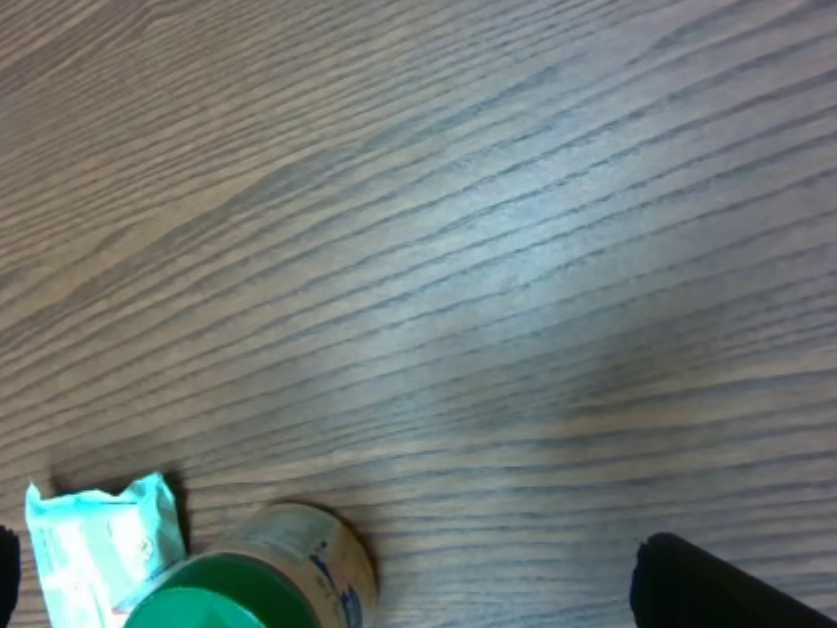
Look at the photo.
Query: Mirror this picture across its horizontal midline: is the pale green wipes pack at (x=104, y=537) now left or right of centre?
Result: Left.
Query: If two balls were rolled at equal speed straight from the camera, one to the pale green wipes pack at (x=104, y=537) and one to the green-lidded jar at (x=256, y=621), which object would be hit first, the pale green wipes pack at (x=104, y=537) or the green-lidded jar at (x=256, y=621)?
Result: The green-lidded jar.
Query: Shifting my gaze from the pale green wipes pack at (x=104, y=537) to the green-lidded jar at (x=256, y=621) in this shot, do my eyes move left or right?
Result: Right.
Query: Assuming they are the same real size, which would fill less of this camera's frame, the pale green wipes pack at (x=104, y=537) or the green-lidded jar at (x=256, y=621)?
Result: The pale green wipes pack.
